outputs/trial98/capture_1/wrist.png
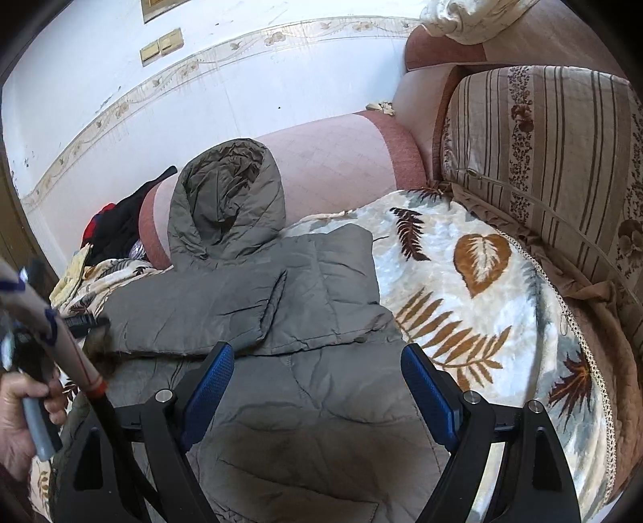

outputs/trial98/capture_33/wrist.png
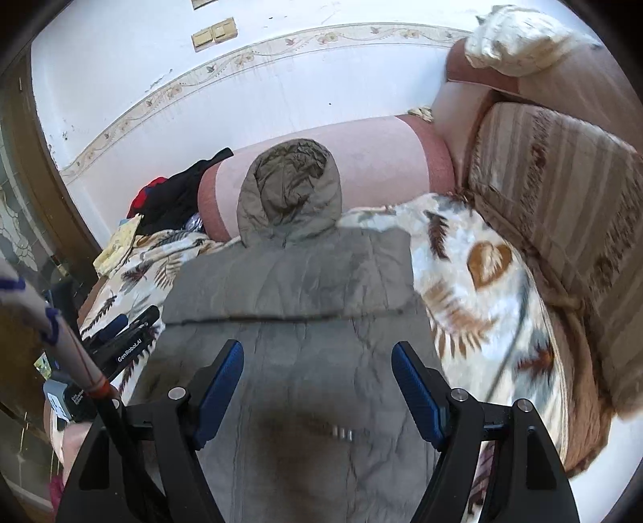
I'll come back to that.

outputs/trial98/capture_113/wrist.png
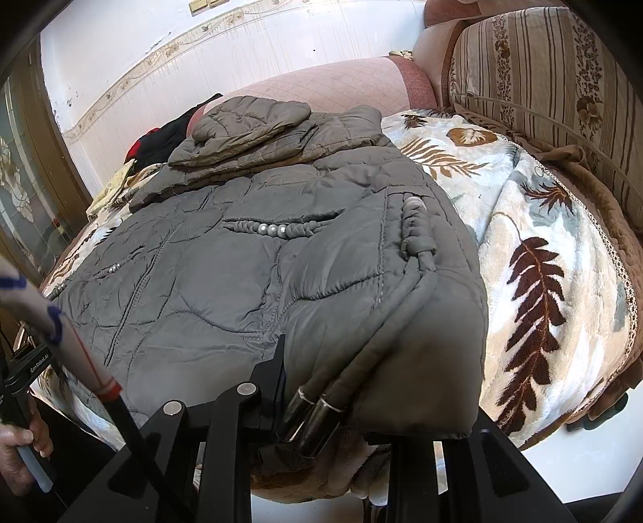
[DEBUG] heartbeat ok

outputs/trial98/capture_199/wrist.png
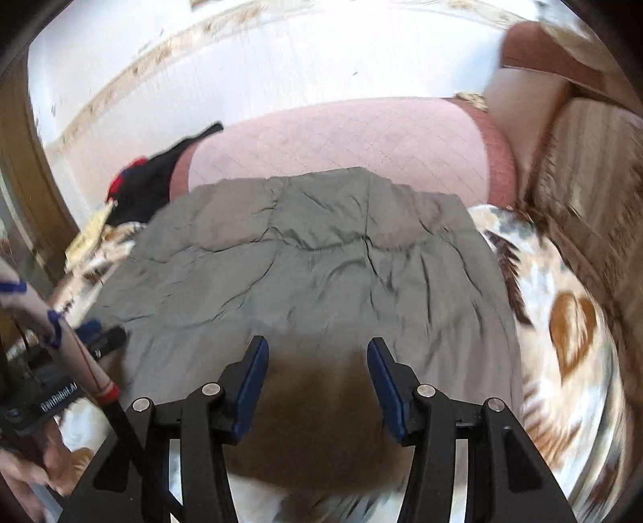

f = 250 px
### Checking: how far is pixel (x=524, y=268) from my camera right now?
283 mm

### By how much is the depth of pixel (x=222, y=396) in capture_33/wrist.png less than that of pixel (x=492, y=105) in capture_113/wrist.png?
280 mm

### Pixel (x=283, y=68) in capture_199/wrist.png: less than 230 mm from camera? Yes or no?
no

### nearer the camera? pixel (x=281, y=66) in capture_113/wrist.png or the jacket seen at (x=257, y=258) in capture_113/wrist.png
the jacket seen at (x=257, y=258) in capture_113/wrist.png

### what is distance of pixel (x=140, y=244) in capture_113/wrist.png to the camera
264 mm

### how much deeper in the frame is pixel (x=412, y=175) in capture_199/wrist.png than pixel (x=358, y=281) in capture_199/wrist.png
215 mm

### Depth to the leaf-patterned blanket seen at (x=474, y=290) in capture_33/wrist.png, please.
381 mm

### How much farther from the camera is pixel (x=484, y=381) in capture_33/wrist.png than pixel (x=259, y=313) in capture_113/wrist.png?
128 mm

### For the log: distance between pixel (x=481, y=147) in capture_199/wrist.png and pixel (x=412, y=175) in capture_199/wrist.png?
180 mm

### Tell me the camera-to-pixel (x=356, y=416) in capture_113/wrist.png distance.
63 mm

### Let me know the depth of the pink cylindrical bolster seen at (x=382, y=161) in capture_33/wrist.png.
615 mm

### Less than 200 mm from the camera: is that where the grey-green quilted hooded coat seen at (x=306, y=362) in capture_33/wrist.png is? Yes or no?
no

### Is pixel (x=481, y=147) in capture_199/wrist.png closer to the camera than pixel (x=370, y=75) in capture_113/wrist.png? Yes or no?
yes

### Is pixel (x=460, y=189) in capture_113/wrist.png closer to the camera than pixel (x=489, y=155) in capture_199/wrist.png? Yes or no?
yes

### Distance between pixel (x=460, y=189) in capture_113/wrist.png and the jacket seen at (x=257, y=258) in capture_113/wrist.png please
212 mm

